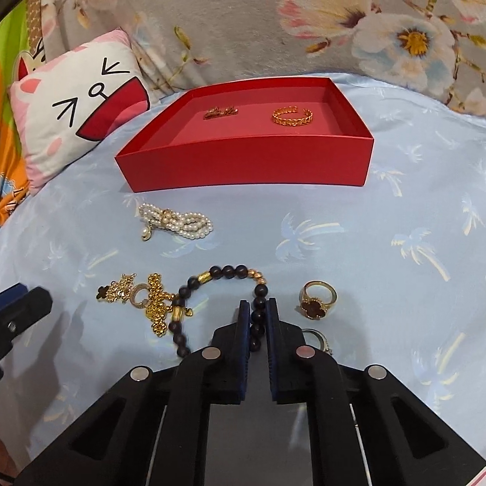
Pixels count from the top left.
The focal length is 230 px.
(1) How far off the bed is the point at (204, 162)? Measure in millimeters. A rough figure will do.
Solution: Its height is 27 mm.
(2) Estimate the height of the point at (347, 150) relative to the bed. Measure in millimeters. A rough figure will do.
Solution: It's 36 mm up.
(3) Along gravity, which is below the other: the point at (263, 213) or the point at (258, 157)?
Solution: It's the point at (263, 213).
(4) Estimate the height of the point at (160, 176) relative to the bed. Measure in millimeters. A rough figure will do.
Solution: It's 16 mm up.
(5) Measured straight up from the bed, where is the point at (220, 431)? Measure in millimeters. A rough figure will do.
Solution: It's 0 mm up.
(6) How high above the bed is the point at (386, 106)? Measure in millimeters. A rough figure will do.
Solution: It's 28 mm up.
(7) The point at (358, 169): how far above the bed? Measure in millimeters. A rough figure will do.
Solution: Its height is 18 mm.
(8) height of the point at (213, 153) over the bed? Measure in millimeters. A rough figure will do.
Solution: It's 35 mm up.
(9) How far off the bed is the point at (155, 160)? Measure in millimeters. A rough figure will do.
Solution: It's 36 mm up.
